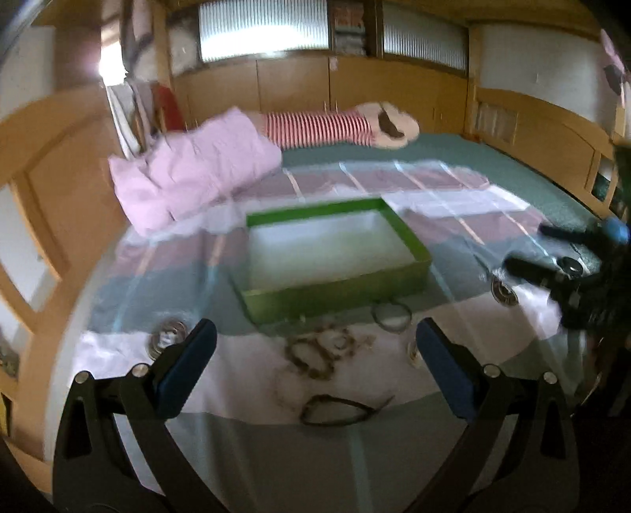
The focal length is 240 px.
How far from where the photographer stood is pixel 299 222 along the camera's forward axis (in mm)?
475

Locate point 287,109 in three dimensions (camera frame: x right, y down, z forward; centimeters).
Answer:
(-15.2, -75.3, 113.5)

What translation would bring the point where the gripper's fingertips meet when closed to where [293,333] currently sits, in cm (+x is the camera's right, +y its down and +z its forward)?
(-3.1, 8.0, 19.3)

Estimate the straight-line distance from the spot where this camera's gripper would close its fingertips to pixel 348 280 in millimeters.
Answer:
185

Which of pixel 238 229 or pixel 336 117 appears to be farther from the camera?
pixel 336 117

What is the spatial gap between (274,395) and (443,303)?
0.938ft

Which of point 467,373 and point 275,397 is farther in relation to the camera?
point 275,397

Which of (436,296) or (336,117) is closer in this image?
(436,296)

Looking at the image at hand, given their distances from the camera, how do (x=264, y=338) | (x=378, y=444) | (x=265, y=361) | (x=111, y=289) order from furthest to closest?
(x=111, y=289) → (x=264, y=338) → (x=265, y=361) → (x=378, y=444)

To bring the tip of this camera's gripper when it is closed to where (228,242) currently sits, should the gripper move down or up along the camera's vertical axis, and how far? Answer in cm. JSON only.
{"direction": "up", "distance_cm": 5.2}

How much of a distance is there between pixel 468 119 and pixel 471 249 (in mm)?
1513

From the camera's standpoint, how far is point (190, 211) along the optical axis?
57.9cm

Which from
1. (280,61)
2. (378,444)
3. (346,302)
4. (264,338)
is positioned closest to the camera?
(378,444)

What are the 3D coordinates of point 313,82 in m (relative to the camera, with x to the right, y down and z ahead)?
(-0.013, -0.893, 1.069)

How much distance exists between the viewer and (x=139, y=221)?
496mm

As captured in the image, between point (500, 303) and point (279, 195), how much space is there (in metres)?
0.586

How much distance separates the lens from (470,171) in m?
0.772

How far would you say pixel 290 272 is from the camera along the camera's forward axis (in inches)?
16.48

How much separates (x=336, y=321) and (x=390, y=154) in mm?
825

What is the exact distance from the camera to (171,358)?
7.1 cm

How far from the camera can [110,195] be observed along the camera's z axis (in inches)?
18.91

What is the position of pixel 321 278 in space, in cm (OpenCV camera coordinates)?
(1.0, 4.6, 40.2)

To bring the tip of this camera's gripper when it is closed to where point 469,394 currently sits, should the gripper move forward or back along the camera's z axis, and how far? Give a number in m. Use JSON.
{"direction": "back", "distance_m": 0.074}

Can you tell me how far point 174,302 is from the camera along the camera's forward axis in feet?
1.193

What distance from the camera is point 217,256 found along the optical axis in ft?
1.502

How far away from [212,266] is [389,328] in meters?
0.331

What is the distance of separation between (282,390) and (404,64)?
63.71 inches
